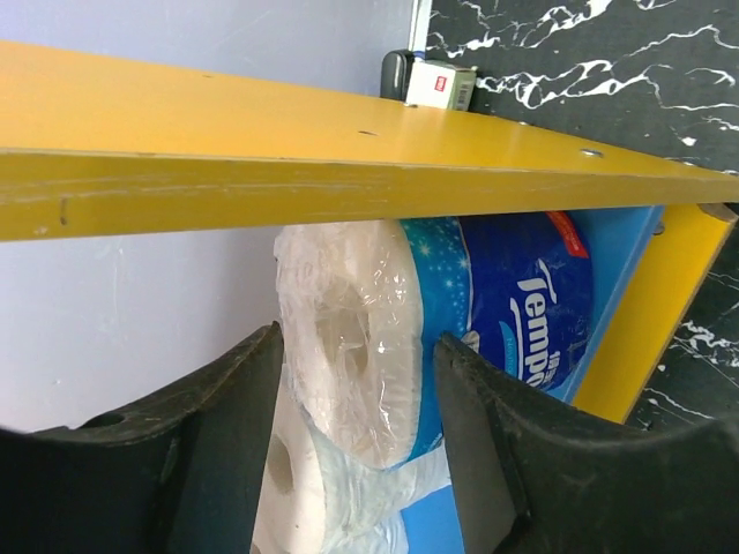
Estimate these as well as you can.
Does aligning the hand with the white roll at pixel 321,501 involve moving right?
Nope.
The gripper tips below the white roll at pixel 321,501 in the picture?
Nope.
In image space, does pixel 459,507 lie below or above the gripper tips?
Below.
